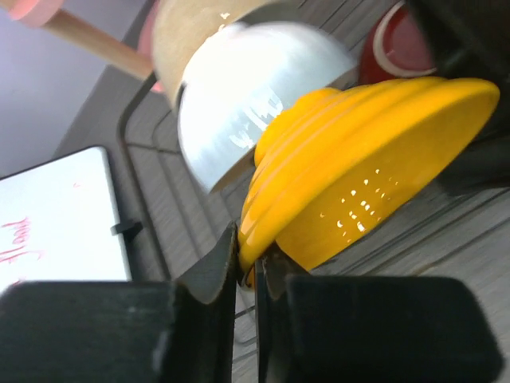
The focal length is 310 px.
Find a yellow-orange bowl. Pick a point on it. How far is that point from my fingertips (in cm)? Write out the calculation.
Where the fingertips would meet: at (248, 231), depth ≈ 14.9 cm
Yellow-orange bowl: at (358, 175), depth ≈ 17.3 cm
Ahead = object depth - fingertip depth = 17.3 - 14.9 = 2.4 cm
Right of the fingertips ≈ 6.1 cm
Down from the fingertips ≈ -2.8 cm
Distance = √(ahead² + right² + down²) = √(2.4² + 6.1² + (-2.8)²) = 7.1 cm
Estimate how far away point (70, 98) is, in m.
0.604
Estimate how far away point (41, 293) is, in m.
0.033
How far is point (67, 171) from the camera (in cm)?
50.6
